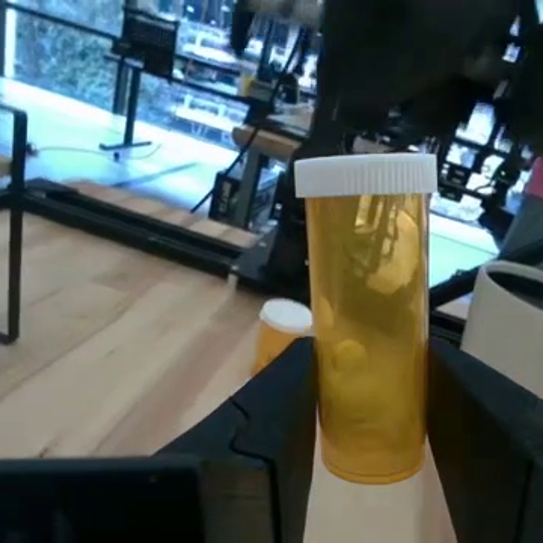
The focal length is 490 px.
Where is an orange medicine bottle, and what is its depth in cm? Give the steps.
Location: (365, 190)
Edge pixels: (365, 156), (380, 483)
Apparent size = √((380 − 365)² + (483 − 156)²) = 327 px
Physical size ≈ 6.4 cm
Distance from the camera = focal length × physical size / apparent size = 490 × 6.4 / 327 = 9.6 cm
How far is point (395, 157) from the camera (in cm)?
8.9
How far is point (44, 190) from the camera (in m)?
0.66
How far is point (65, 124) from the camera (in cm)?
405.9
